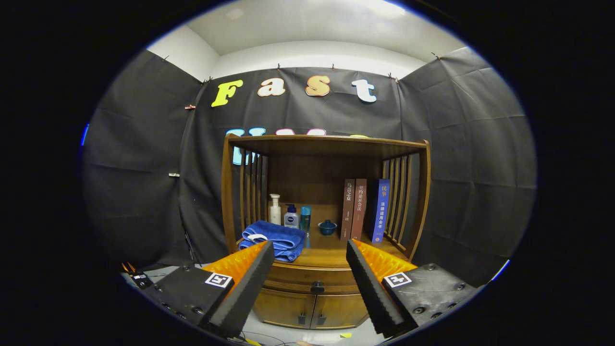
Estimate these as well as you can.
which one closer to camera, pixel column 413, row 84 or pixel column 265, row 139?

Looks like pixel column 265, row 139.

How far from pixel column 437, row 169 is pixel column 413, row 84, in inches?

About 35.8 inches, straight-line.

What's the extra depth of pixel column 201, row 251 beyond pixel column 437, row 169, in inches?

by 9.7 inches

